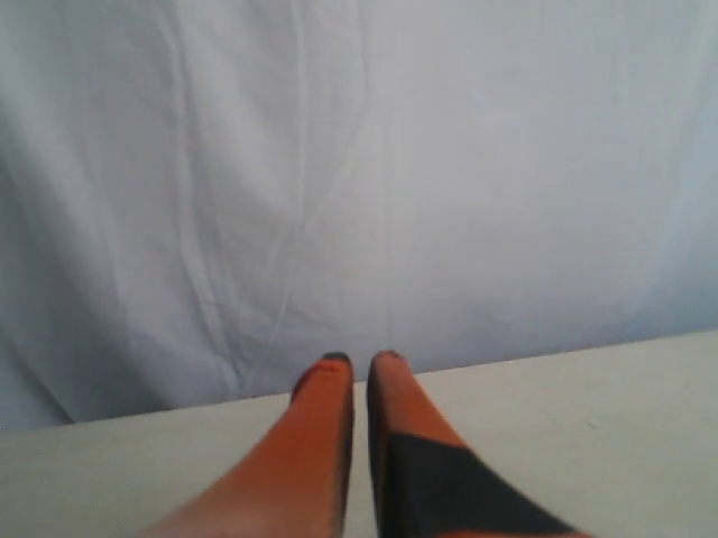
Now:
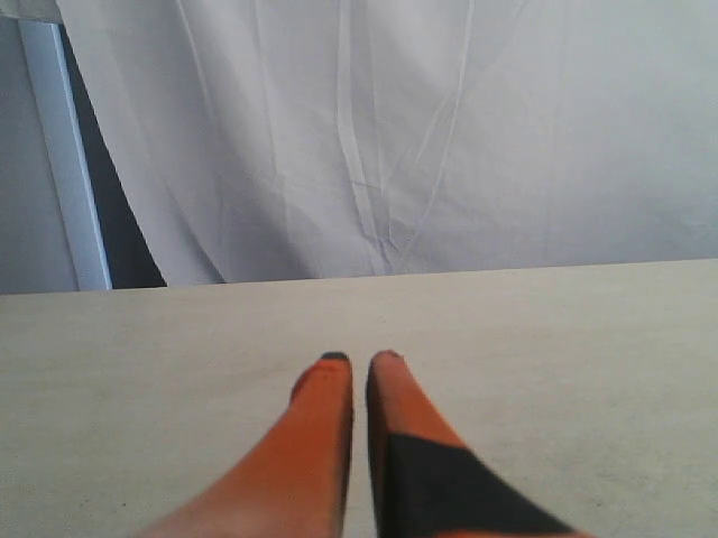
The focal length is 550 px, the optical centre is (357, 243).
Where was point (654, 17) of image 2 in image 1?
[461, 153]
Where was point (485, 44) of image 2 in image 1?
[321, 175]
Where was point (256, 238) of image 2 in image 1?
[97, 365]
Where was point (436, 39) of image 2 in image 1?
[277, 171]
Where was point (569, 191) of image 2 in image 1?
[404, 298]
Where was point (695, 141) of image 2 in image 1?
[502, 252]
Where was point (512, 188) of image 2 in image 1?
[354, 299]
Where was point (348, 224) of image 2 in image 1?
[197, 343]
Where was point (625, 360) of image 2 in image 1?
hidden
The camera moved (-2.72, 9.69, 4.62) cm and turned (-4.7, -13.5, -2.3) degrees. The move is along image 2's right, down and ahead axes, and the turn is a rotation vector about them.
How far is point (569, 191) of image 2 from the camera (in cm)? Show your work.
Same point in image 1: (404, 298)
Lens distortion: small
Corrected for the turn = (404, 298) rotated by (4.7, 13.5, 2.3) degrees = (538, 259)
Disparity in y = 259 − 191 = 68 px
Pixels from centre = 259 − 243 = 16 px
Depth = (focal length × move down − pixels from centre × move ahead) / disparity = (550 × 9.69 − 16 × 4.62) / 68 = (5329.5 − 73.92) / 68 = 5255.58 / 68 = 77.3 cm
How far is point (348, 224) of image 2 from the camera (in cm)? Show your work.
Same point in image 1: (197, 343)
Lens distortion: small
Corrected for the turn = (197, 343) rotated by (4.7, 13.5, 2.3) degrees = (329, 290)
Disparity in y = 290 − 224 = 66 px
Pixels from centre = 290 − 243 = 47 px
Depth = (focal length × move down − pixels from centre × move ahead) / disparity = (550 × 9.69 − 47 × 4.62) / 66 = (5329.5 − 217.14) / 66 = 5112.36 / 66 = 77.5 cm
